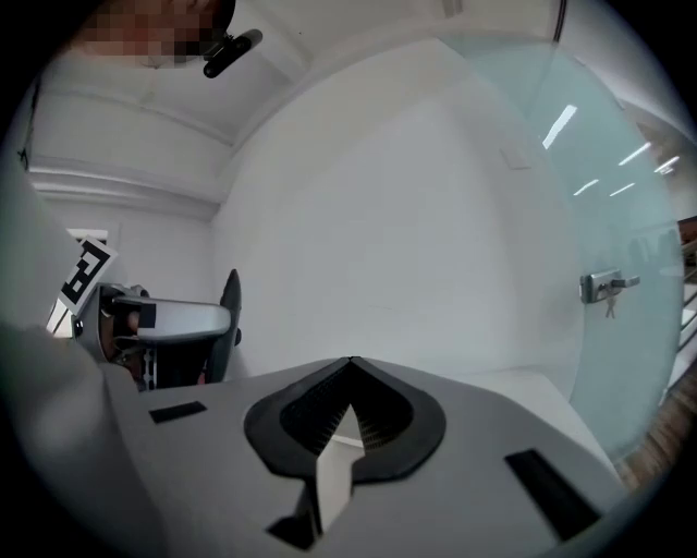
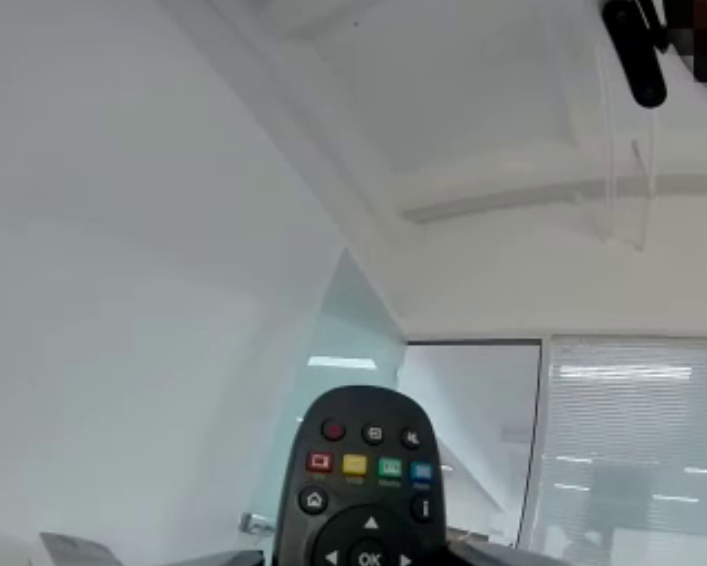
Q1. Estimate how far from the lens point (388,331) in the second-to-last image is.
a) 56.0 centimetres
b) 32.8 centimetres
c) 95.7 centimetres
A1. a

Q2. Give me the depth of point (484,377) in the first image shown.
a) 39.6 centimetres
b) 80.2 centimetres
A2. a

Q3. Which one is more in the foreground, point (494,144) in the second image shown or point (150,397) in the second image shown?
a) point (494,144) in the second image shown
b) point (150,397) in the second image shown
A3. b

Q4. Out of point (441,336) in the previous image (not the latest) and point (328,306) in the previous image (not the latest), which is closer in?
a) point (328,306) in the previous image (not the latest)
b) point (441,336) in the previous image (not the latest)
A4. b

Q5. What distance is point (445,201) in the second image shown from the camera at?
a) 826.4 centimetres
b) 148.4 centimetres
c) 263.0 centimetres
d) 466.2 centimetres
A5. c

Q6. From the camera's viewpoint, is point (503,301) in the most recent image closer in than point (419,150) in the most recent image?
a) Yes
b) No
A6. a

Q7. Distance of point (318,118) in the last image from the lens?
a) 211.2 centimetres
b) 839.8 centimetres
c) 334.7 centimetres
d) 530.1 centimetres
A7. a

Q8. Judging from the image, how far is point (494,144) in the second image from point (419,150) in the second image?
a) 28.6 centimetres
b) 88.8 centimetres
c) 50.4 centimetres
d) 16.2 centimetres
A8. c

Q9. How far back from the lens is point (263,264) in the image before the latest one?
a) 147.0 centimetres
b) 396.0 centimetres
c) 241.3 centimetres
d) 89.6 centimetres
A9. d

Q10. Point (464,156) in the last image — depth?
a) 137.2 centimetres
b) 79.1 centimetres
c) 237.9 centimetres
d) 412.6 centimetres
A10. c

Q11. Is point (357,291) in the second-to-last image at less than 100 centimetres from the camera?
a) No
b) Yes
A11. b

